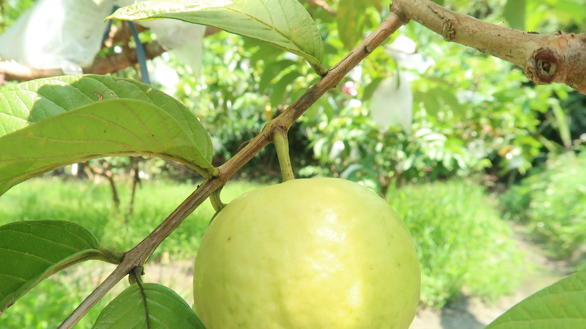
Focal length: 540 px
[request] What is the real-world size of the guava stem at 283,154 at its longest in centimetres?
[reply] About 2.1cm
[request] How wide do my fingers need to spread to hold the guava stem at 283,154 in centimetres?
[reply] About 0.5cm
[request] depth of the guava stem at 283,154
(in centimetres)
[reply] About 21.9cm
